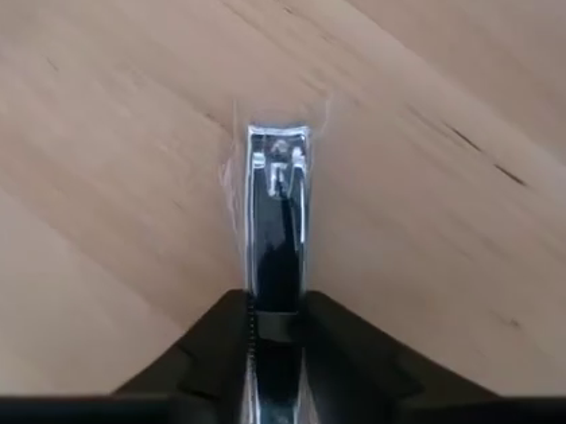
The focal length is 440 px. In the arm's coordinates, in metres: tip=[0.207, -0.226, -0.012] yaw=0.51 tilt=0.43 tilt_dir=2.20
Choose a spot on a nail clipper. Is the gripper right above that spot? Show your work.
Nail clipper: pixel (275, 281)
Spot straight below the gripper: (275, 314)
Error right in the image ≈ 0.000 m
Error up in the image ≈ 0.008 m
Image right, in the arm's axes = (cos(yaw), sin(yaw)) = (cos(0.51), sin(0.51)) = (0.873, 0.488)
Image up, in the arm's axes = (-sin(yaw), cos(yaw)) = (-0.488, 0.873)
Move = error right × image right + error up × image up = 0.000 × (0.873, 0.488) + 0.008 × (-0.488, 0.873) = (-0.004, 0.007) m
New position = tip + move = (0.207, -0.226) + (-0.004, 0.007) = (0.203, -0.219) m
Distance to move = √((-0.004)² + 0.007²) = 0.008 m
Lined up (within 0.02 m)? 0.008 < 0.02, so yes
